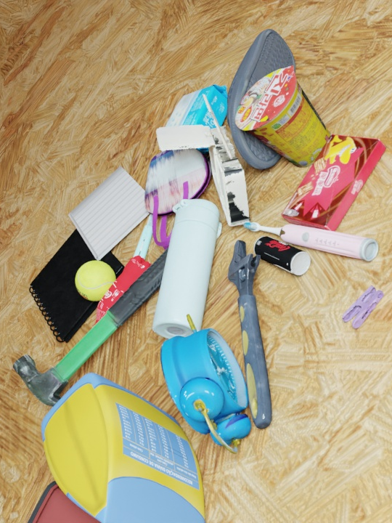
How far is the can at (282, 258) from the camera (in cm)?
84.6
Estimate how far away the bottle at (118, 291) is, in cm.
104.3
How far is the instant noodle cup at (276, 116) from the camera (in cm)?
91.3
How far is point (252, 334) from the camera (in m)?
0.80
